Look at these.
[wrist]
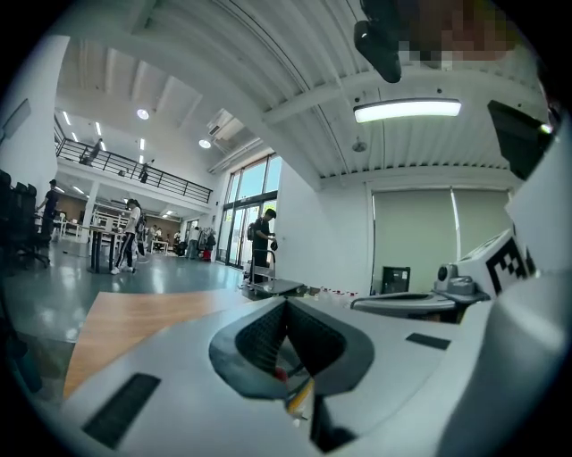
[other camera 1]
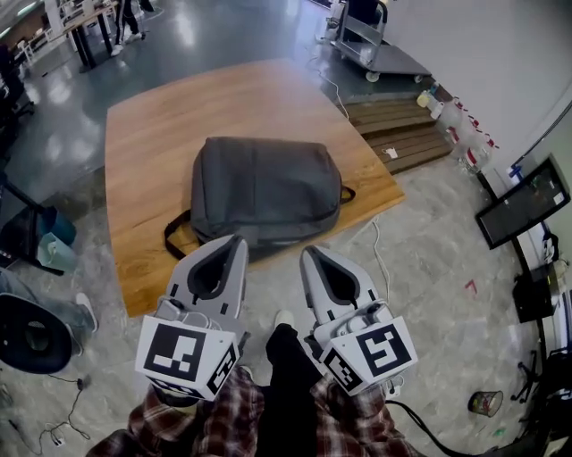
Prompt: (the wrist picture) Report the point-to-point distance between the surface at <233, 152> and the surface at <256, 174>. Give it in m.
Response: 1.61 m

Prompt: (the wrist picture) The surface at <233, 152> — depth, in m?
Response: 5.12 m

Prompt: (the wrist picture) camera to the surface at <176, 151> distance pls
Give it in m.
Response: 4.55 m

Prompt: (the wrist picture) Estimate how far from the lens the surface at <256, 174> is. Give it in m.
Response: 5.05 m

